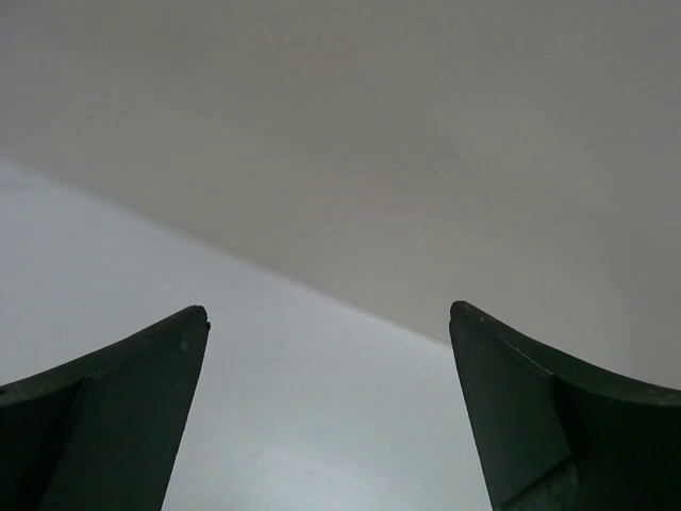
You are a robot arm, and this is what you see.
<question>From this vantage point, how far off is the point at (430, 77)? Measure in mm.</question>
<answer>Close to 279 millimeters.</answer>
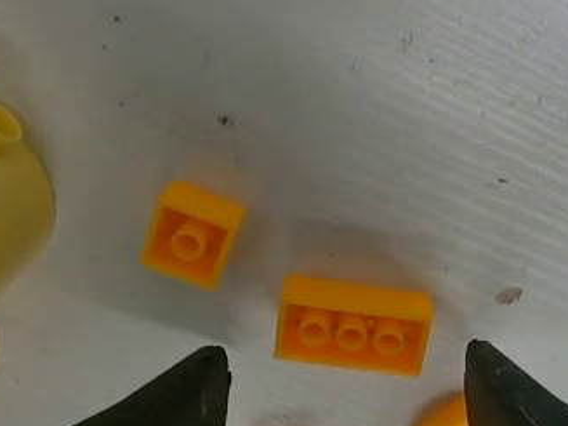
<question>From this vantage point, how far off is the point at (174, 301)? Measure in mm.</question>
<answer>Close to 156 millimeters.</answer>
